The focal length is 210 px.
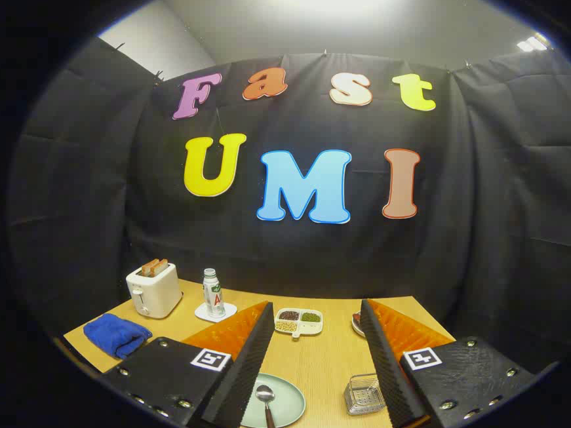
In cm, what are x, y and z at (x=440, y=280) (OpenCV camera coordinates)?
(64.4, 32.8, 69.5)

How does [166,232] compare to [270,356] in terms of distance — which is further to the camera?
[166,232]

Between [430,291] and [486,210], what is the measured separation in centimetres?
47.6

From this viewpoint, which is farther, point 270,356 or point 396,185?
point 396,185

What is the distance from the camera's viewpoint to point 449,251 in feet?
2.25

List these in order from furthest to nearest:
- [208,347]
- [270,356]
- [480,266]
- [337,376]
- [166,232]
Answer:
1. [166,232]
2. [480,266]
3. [270,356]
4. [337,376]
5. [208,347]

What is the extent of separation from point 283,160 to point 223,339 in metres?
0.79

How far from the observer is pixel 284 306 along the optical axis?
29.87 inches

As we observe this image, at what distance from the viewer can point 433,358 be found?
48 mm

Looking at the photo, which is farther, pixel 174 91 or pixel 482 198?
pixel 174 91

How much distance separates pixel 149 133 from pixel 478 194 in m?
1.71

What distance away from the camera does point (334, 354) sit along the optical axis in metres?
0.45

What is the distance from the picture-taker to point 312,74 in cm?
78.8

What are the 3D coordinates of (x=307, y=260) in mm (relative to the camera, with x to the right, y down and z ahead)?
(83, 207, 811)

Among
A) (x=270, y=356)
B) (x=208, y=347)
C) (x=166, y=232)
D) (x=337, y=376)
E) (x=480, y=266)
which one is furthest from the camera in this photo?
(x=166, y=232)

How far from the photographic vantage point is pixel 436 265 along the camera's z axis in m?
0.70

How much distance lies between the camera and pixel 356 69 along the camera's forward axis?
29.27 inches

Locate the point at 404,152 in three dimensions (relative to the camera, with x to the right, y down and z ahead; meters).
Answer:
(0.457, -0.284, 0.717)

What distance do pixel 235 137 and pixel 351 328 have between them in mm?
950

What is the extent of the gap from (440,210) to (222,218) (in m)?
0.89

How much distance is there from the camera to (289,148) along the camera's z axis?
2.671 ft

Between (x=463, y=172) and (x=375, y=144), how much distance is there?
418 mm

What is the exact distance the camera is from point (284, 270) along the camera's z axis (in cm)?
83.2
